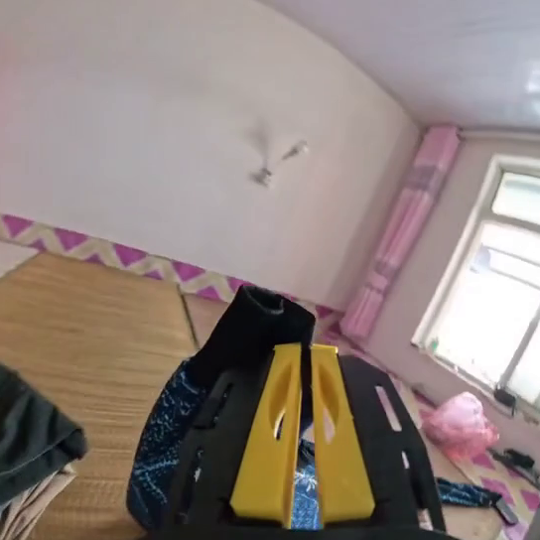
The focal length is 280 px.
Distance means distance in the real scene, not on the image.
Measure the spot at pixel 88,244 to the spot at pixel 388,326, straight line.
2.13 m
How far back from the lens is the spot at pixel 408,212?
2.00 m
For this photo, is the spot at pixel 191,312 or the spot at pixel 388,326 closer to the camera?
The spot at pixel 191,312
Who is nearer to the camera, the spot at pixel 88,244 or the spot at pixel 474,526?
The spot at pixel 474,526
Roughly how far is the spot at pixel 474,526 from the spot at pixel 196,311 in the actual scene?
1.55 m
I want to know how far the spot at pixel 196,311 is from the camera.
1.49 m
